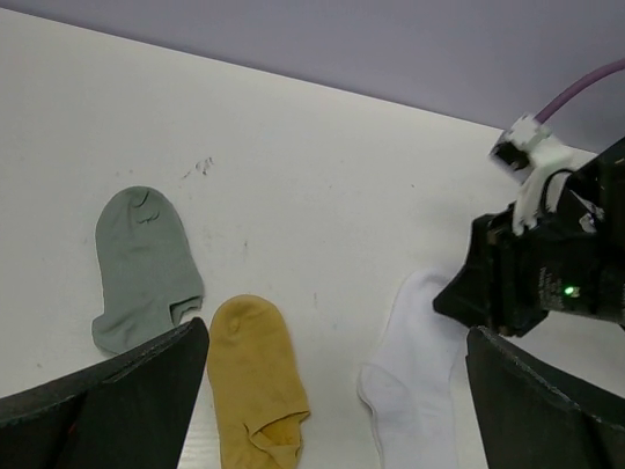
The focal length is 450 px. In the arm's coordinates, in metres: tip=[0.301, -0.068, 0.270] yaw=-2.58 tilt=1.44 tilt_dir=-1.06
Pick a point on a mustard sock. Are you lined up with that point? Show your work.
Mustard sock: pixel (260, 405)
Spot straight below the gripper: (246, 461)
Gap right in the image: about 0.006 m
Gap up in the image: about 0.043 m
Image right, in the arm's axes = (cos(yaw), sin(yaw)) = (cos(-2.58), sin(-2.58)) = (-0.846, -0.533)
Image up, in the arm's axes = (-sin(yaw), cos(yaw)) = (0.533, -0.846)
Move = gap right * image right + gap up * image up = 0.006 * (-0.846, -0.533) + 0.043 * (0.533, -0.846) = (0.018, -0.040) m
Goal = tip + move = (0.301, -0.068) + (0.018, -0.040) = (0.319, -0.108) m
Distance to move = sqrt(0.018^2 + (-0.040)^2) = 0.044 m
Lined up (within 0.02 m)? 0.044 >= 0.02, so no
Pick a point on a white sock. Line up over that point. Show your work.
White sock: pixel (405, 381)
Spot straight below the gripper: (246, 461)
Gap right in the image: about 0.142 m
Gap up in the image: about 0.082 m
Image right, in the arm's axes = (cos(yaw), sin(yaw)) = (cos(-2.58), sin(-2.58)) = (-0.846, -0.533)
Image up, in the arm's axes = (-sin(yaw), cos(yaw)) = (0.533, -0.846)
Move = gap right * image right + gap up * image up = 0.142 * (-0.846, -0.533) + 0.082 * (0.533, -0.846) = (-0.076, -0.145) m
Goal = tip + move = (0.301, -0.068) + (-0.076, -0.145) = (0.225, -0.213) m
Distance to move = sqrt((-0.076)^2 + (-0.145)^2) = 0.164 m
Lined up to begin with (within 0.02 m)? 0.164 >= 0.02, so no
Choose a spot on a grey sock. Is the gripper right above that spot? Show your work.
Grey sock: pixel (153, 284)
Spot straight below the gripper: (246, 461)
Gap right in the image: about -0.099 m
Gap up in the image: about 0.138 m
Image right, in the arm's axes = (cos(yaw), sin(yaw)) = (cos(-2.58), sin(-2.58)) = (-0.846, -0.533)
Image up, in the arm's axes = (-sin(yaw), cos(yaw)) = (0.533, -0.846)
Move = gap right * image right + gap up * image up = -0.099 * (-0.846, -0.533) + 0.138 * (0.533, -0.846) = (0.157, -0.064) m
Goal = tip + move = (0.301, -0.068) + (0.157, -0.064) = (0.458, -0.132) m
Distance to move = sqrt(0.157^2 + (-0.064)^2) = 0.170 m
Lined up (within 0.02 m)? 0.170 >= 0.02, so no
